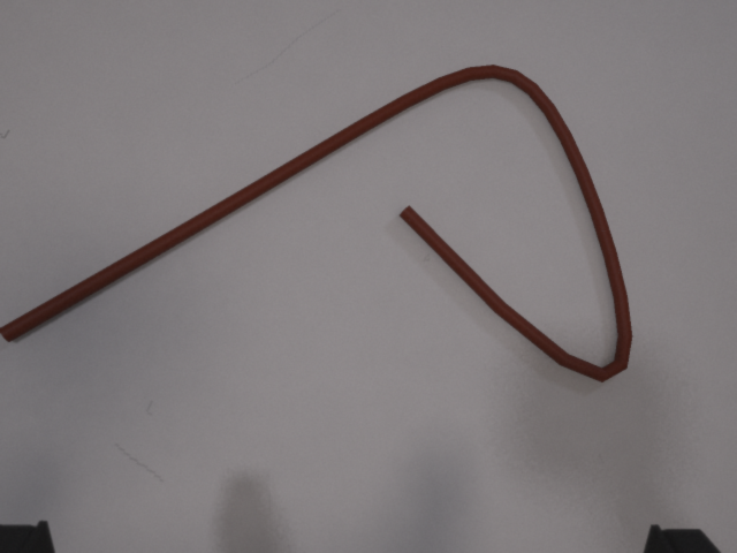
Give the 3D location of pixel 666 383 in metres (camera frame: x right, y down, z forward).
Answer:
(0.097, 0.035, 0.197)

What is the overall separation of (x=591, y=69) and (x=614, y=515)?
0.152m

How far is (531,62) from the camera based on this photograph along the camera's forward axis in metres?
0.214

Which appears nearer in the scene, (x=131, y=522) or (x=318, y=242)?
(x=131, y=522)

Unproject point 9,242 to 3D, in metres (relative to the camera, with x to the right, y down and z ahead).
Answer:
(-0.100, -0.009, 0.168)

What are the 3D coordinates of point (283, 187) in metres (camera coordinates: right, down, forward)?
(-0.026, -0.028, 0.186)

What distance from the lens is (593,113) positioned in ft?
0.703

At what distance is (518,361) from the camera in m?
0.189

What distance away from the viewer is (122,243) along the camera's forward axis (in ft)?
0.569

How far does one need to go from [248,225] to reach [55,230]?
0.054 metres

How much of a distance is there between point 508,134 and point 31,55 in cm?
15.2

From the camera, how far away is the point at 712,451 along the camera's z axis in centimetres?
19.4

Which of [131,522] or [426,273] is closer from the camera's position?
[131,522]

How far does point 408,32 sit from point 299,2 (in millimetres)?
38

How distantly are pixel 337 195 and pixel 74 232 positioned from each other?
0.077 meters

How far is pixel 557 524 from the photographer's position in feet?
0.589

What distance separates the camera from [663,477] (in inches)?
7.45

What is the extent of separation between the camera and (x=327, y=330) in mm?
179

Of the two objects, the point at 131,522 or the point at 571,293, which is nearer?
the point at 131,522

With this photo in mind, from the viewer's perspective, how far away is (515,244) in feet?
0.647

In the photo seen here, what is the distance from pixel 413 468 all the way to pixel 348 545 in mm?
28
